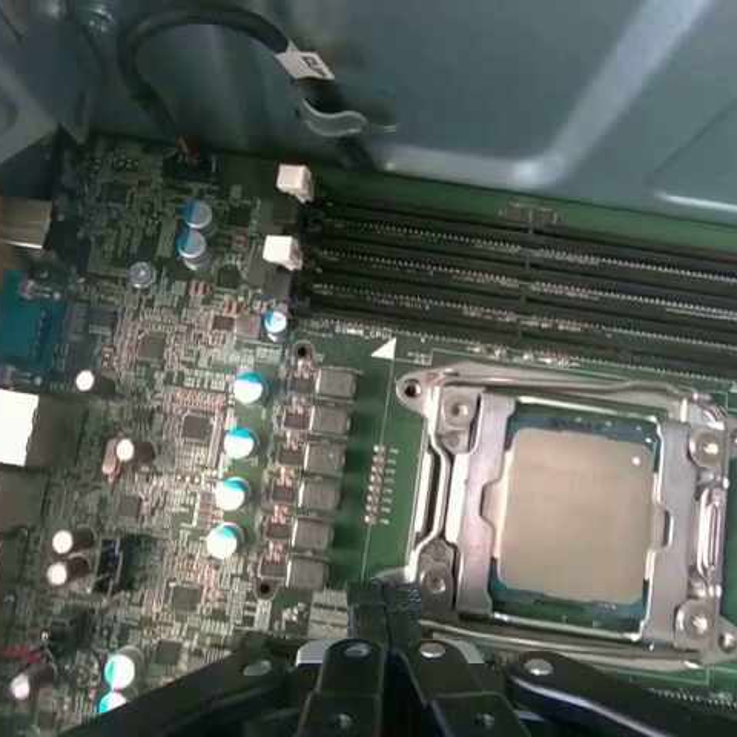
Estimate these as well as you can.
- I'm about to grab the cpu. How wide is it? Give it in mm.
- It measures about 46 millimeters.
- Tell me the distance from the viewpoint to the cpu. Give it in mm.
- It's roughly 163 millimeters from the lens.
